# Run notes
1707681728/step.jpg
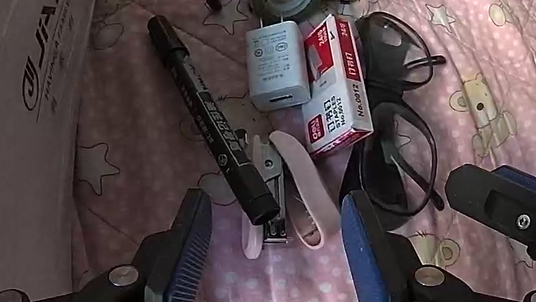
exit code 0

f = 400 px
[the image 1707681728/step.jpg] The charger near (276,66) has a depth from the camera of 0.212 m.
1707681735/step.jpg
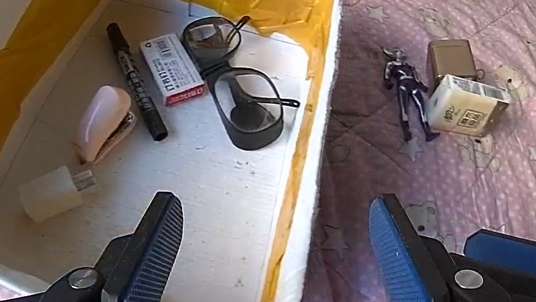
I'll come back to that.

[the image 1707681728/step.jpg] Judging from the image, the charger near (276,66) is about 0.047 m long.
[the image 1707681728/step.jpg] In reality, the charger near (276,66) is 0.032 m wide.
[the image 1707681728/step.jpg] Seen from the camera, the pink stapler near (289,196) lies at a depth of 0.198 m.
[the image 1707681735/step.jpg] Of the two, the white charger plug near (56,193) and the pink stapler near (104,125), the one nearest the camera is the white charger plug.
